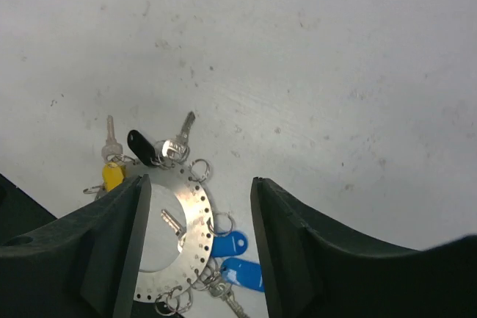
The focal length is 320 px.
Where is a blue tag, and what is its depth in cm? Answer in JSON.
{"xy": [241, 272], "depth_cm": 28.3}
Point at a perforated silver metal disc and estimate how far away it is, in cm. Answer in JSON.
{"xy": [156, 283], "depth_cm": 30.6}
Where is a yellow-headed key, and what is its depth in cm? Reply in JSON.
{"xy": [113, 171], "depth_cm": 33.2}
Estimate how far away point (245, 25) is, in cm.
32.3
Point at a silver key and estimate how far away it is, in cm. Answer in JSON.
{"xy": [113, 148], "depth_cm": 34.5}
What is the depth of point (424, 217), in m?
0.249
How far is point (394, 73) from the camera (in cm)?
27.3
